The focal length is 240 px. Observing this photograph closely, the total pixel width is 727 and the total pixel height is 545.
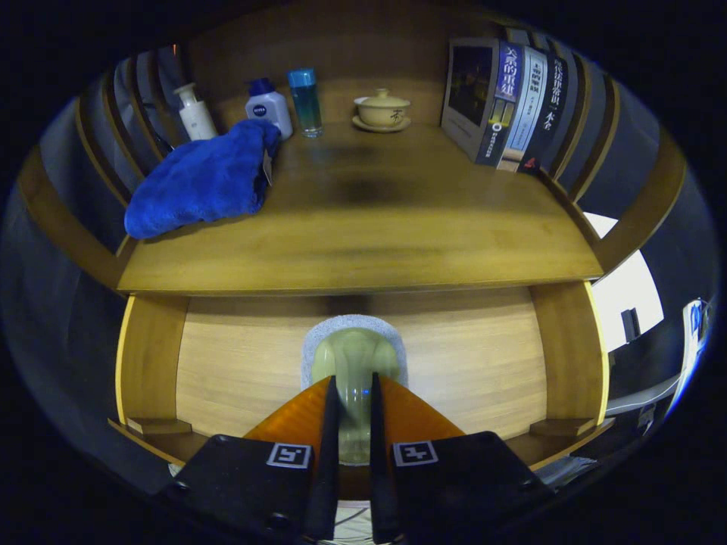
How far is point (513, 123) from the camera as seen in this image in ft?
0.617

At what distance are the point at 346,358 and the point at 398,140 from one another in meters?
0.322

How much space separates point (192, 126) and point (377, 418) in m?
0.452

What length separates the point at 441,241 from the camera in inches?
7.19

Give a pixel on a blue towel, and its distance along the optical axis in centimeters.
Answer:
(198,182), 16.5 centimeters

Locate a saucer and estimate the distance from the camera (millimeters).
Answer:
(379,129), 297 millimeters

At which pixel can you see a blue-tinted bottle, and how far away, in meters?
(304, 102), 0.258 meters

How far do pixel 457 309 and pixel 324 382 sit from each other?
206mm

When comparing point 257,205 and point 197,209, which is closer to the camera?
point 197,209

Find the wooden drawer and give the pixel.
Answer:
(149,356)

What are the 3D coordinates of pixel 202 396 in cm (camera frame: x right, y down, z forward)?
(-19.5, 17.3, 20.9)

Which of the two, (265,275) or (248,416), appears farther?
(248,416)

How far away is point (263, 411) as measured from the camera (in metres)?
0.207

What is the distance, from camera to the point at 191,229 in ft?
0.676

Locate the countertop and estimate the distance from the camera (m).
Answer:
(357, 226), 0.195 m

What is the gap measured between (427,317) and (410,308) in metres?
0.023

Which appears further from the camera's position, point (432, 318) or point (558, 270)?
point (432, 318)

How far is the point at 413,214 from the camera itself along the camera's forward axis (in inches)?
7.93

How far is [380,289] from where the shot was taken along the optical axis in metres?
0.164

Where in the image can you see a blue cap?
(260, 87)

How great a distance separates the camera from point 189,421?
183 millimetres

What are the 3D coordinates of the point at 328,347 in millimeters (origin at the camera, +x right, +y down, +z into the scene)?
(-22, 53, 145)

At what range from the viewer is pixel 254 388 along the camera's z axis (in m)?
0.224
